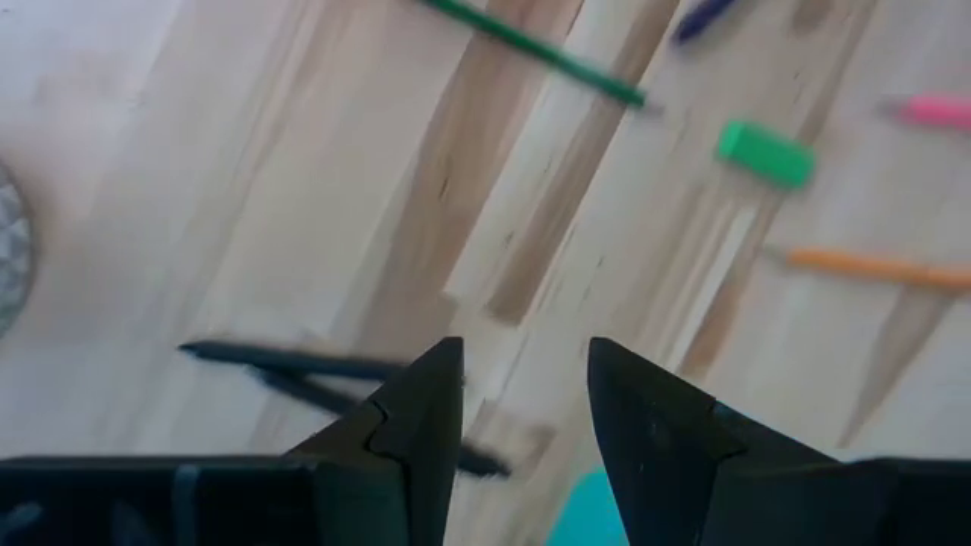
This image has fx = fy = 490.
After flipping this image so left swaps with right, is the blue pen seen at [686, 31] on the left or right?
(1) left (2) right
(1) left
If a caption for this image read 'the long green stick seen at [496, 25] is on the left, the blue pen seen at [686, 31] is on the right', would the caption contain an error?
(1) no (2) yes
(1) no
